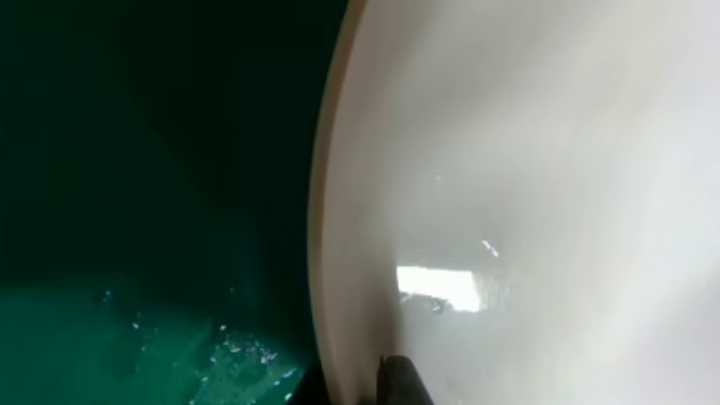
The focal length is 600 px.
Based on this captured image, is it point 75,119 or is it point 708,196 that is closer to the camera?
point 75,119

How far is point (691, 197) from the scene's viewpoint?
10.1 cm

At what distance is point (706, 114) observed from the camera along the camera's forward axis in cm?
9.5

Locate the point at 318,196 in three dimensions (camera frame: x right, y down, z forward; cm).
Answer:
(-0.6, -0.1, 8.7)

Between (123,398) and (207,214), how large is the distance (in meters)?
0.037

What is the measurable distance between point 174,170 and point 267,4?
2.6cm

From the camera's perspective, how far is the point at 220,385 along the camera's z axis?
0.330 feet

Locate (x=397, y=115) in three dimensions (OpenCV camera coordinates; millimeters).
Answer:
(5, -12, 84)

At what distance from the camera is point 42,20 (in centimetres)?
7.2

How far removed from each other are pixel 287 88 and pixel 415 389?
0.045m

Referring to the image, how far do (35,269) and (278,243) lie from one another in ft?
0.116

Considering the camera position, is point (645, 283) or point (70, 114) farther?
point (645, 283)

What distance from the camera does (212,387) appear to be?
10.0cm

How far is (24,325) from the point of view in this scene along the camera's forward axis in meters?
0.090

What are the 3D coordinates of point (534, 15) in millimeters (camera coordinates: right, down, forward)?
(25, -27, 83)

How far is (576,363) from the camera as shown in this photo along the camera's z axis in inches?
4.43

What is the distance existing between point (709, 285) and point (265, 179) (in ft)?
0.280

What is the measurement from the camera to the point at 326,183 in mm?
86

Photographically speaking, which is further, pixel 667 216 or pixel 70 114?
pixel 667 216

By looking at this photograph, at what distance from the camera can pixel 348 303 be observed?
9.4 centimetres
